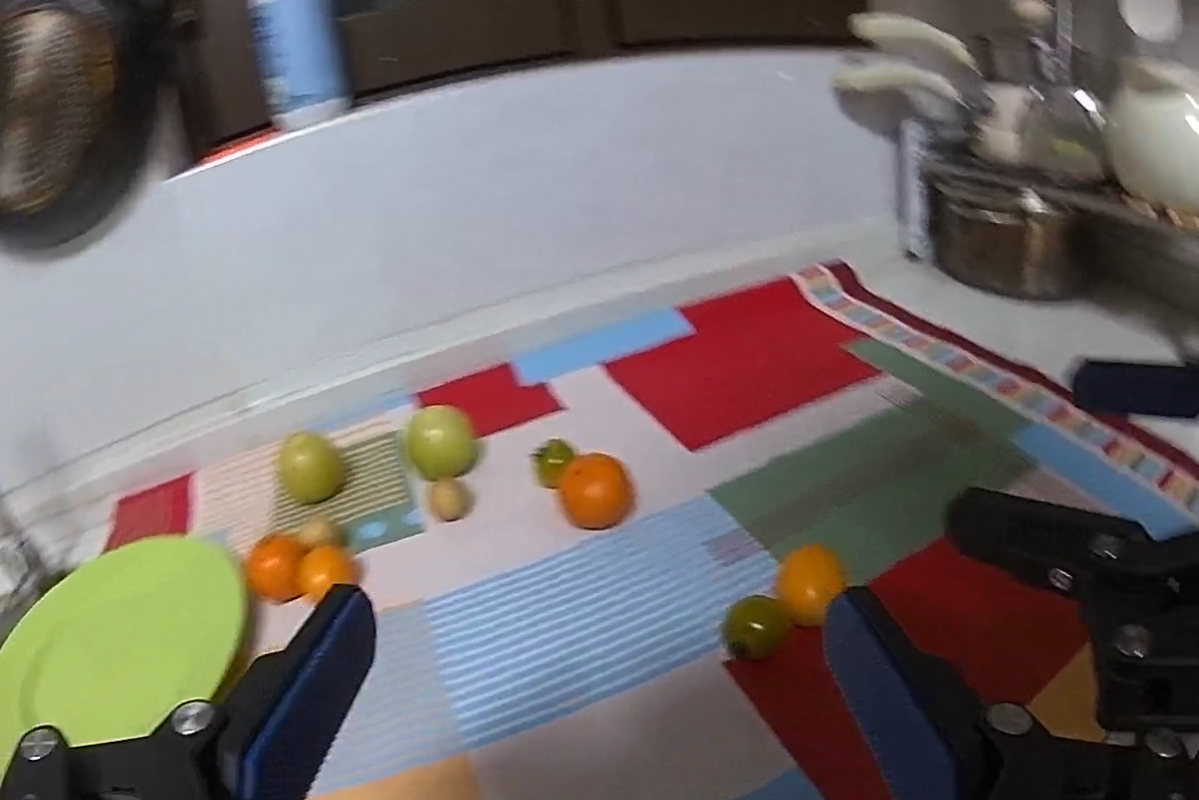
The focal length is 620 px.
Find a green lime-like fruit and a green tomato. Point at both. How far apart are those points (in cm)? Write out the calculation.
Green lime-like fruit: at (754, 630), depth ≈ 23.4 cm
Green tomato: at (442, 444), depth ≈ 38.5 cm
Offset in the image plane ≈ 17.7 cm
Depth offset = 38.5 - 23.4 = 15.1 cm
Distance = sqrt(offset in the image plane^2 + depth offset^2) = sqrt(17.7^2 + 15.1^2) = 23.3 cm
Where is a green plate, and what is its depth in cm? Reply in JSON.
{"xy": [141, 630], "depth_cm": 29.0}
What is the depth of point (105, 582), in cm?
31.8
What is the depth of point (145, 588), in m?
0.321
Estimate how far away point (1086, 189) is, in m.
0.405
